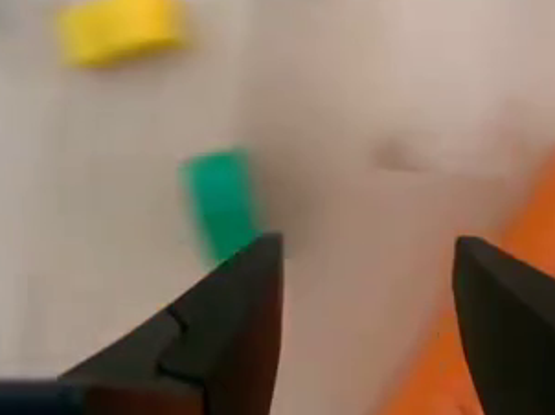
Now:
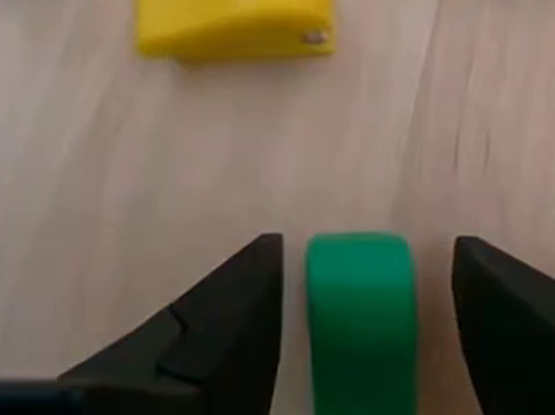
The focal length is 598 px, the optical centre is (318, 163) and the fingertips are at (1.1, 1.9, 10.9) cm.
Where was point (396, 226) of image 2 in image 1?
[239, 138]
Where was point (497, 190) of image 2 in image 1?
[298, 107]
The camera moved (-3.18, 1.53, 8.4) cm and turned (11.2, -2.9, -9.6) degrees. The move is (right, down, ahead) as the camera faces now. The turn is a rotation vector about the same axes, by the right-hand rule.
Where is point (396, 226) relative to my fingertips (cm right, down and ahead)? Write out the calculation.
Same point in image 1: (239, 138)
Lens distortion: small
Without the rotation = (239, 138) rotated by (-11.2, 2.9, 9.6) degrees = (264, 245)
Parallax in x = 264 - 396 = -132 px
Pixels from centre = 264 - 318 = -54 px
Depth = (focal length · move right - pixels from centre · move ahead) / parallax = (598 · (-3.18) - (-54) · 8.4) / (-132) = (-1901.64 - (-453.6)) / (-132) = -1448.04 / (-132) = 11.0 cm
Right of the camera = (x - centre x) · depth / focal length = (396 - 318) · 11.0 / 598 = 1.4 cm
Down from the camera = (y - centre y) · depth / focal length = (226 - 163) · 11.0 / 598 = 1.2 cm
Offset = (right, down, depth) - fingertips = (1.4, 1.2, 11.0) - (1.1, 1.9, 10.9) = (0.3, -0.7, 0.1) cm
Is that point where the fingertips would close? yes
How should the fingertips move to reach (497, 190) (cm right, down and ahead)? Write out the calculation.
Same point in image 1: (298, 107)
Lens distortion: small
Without the rotation = (298, 107) rotated by (-11.2, 2.9, 9.6) degrees = (328, 224)
Parallax in x = 328 - 497 = -169 px
Pixels from centre = 328 - 318 = 10 px
Depth = (focal length · move right - pixels from centre · move ahead) / parallax = (598 · (-3.18) - 10 · 8.4) / (-169) = (-1901.64 - 84) / (-169) = -1985.64 / (-169) = 11.7 cm
Right of the camera = (x - centre x) · depth / focal length = (497 - 318) · 11.7 / 598 = 3.5 cm
Down from the camera = (y - centre y) · depth / focal length = (190 - 163) · 11.7 / 598 = 0.5 cm
Offset = (right, down, depth) - fingertips = (3.5, 0.5, 11.7) - (1.1, 1.9, 10.9) = (2.4, -1.4, 0.8) cm
Is that point where the fingertips would close? maybe
